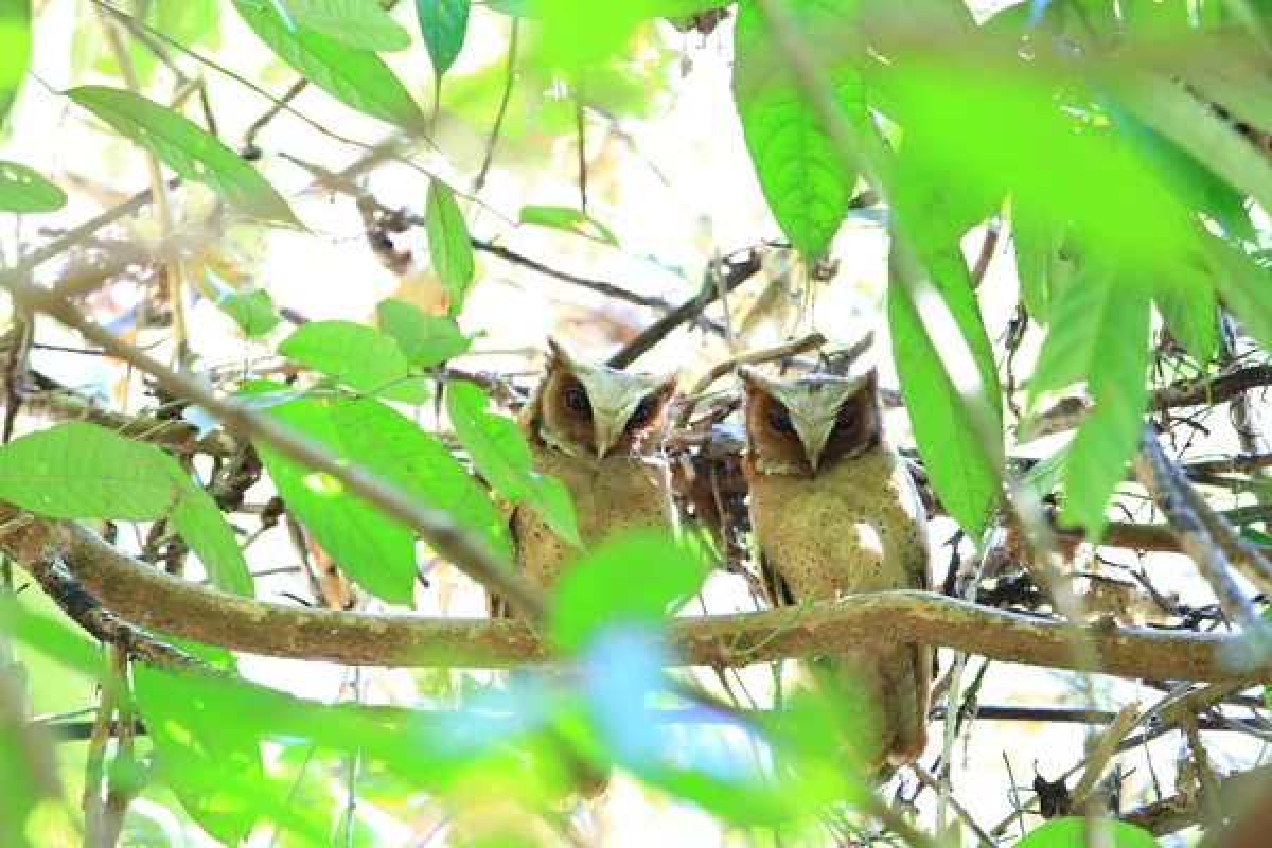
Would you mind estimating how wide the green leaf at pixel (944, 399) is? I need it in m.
about 0.043 metres
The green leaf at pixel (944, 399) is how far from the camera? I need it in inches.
about 41.5 inches
